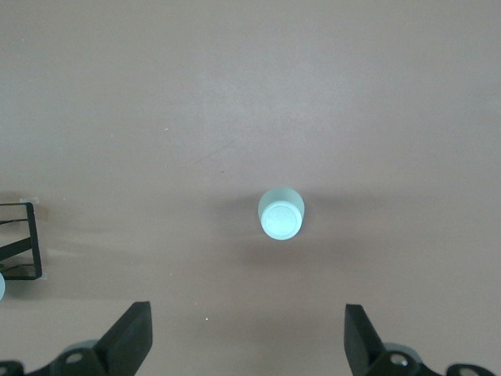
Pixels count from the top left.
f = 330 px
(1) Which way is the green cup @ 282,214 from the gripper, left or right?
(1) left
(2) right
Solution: 2
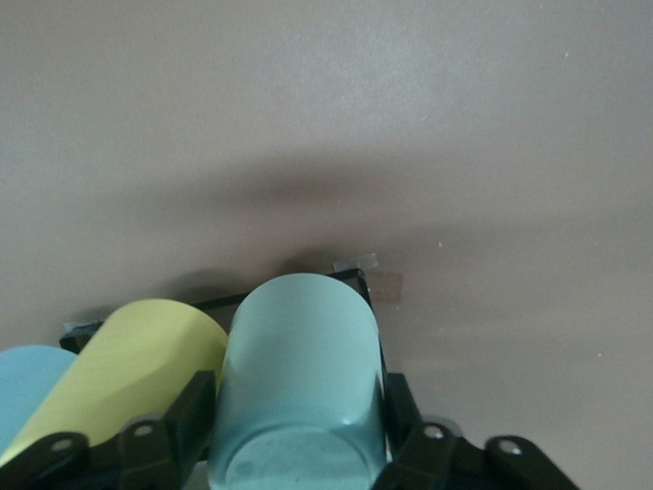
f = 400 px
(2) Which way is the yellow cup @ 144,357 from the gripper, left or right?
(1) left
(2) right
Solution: 1
